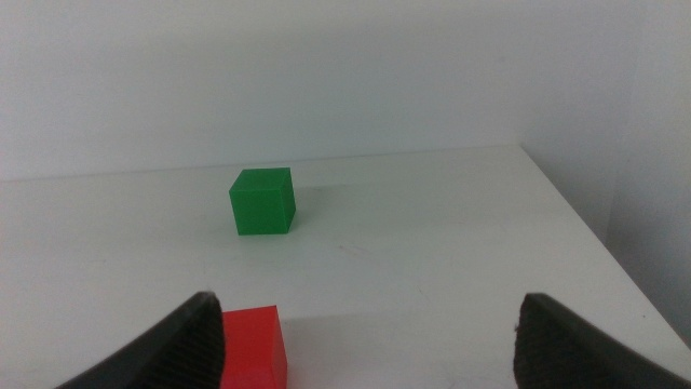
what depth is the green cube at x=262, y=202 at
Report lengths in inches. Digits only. 18.5
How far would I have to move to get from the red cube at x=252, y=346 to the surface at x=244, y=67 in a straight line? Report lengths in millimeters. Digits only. 414
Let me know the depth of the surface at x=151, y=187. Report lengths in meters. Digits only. 0.614
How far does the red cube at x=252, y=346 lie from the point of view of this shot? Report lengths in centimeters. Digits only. 27.0
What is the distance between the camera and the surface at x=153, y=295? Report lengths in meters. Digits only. 0.409
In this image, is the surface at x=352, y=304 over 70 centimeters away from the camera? no
